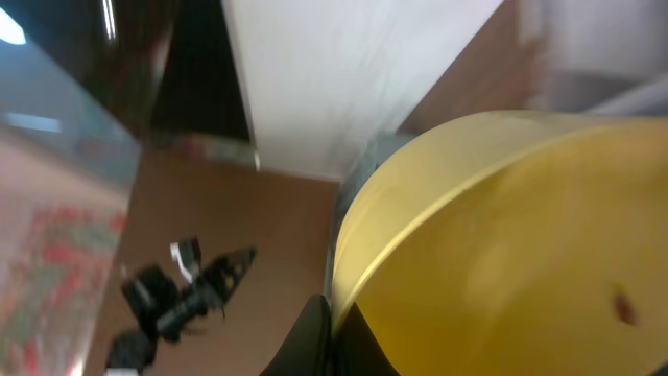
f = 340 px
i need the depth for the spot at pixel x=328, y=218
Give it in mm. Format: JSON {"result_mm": 1245}
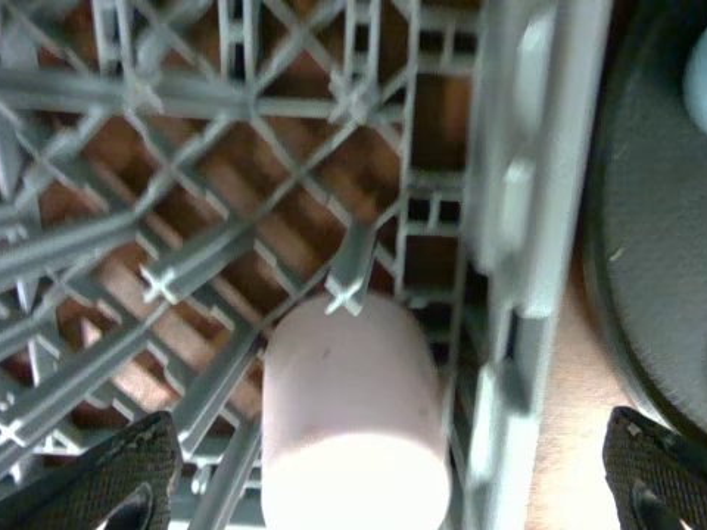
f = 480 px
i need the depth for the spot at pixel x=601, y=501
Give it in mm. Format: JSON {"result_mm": 257}
